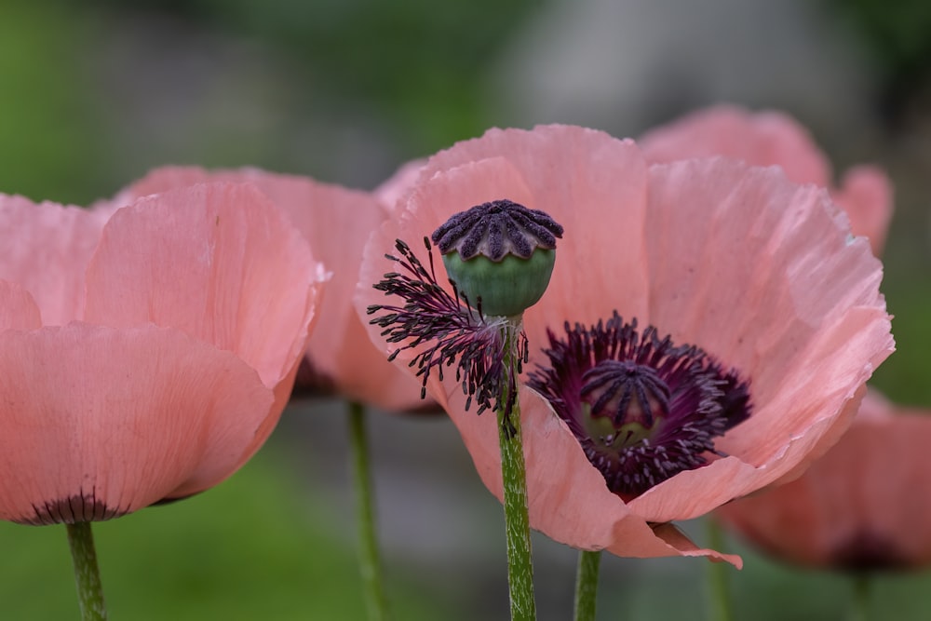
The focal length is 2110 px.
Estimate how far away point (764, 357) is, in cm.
47.3
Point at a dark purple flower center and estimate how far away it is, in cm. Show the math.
Position in the image: (639, 401)
Opposite edges: (540, 368), (722, 433)
Size in the image = √((722 − 540)² + (433 − 368)²) = 193 px
Real size ≈ 4.4 cm
Distance = focal length × real size ÷ size in the image = 2110 × 4.4 ÷ 193 = 48.1 cm
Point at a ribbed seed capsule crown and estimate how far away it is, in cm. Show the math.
Position in the image: (499, 254)
Opposite edges: (433, 232), (552, 272)
Size in the image = √((552 − 433)² + (272 − 232)²) = 126 px
Real size ≈ 2.3 cm
Distance = focal length × real size ÷ size in the image = 2110 × 2.3 ÷ 126 = 38.5 cm
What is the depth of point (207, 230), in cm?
44.2
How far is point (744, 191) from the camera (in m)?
0.47
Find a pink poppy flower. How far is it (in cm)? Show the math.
Position in the image: (681, 286)
Opposite edges: (405, 204), (852, 412)
Size in the image = √((852 − 405)² + (412 − 204)²) = 493 px
Real size ≈ 11.0 cm
Distance = focal length × real size ÷ size in the image = 2110 × 11.0 ÷ 493 = 47.1 cm
